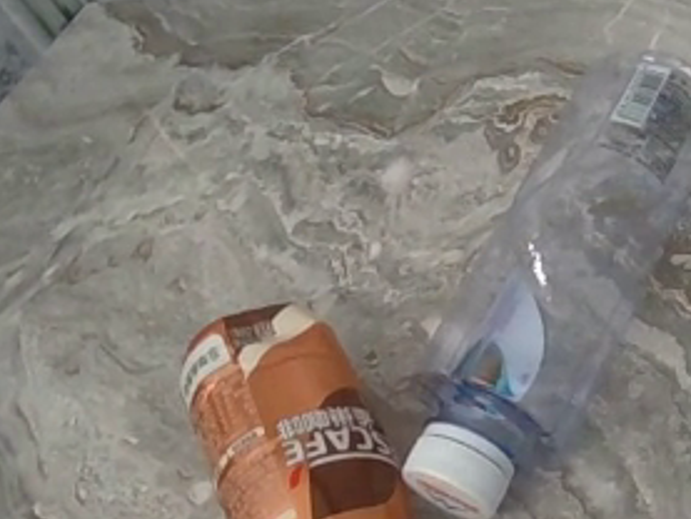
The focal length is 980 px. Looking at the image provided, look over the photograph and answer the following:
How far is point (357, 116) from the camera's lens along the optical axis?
1.667ft

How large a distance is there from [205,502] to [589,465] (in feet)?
0.501

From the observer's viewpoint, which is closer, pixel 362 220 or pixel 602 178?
pixel 602 178

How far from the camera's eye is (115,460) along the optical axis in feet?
1.376

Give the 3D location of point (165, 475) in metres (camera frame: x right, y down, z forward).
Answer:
(-0.072, 0.088, 0.400)

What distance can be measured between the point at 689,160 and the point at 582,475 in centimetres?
12.2

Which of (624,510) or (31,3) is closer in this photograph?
(624,510)

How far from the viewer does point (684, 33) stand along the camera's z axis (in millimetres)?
436

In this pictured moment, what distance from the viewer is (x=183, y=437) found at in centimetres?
41.0

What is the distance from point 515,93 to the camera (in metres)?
0.462

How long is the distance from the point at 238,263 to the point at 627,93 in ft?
0.680

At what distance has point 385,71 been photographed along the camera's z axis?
0.525m

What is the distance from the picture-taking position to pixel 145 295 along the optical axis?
48.7 centimetres

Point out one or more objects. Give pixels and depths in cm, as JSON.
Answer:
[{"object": "brown bottle", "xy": [313, 497], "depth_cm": 29.0}, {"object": "blue-label bottle", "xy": [570, 273], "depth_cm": 31.7}]

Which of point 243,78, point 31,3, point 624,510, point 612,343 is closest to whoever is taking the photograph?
point 624,510

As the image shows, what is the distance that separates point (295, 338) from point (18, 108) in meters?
0.433

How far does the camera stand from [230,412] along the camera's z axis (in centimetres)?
31.8

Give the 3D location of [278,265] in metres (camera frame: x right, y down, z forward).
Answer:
(-0.030, 0.003, 0.457)
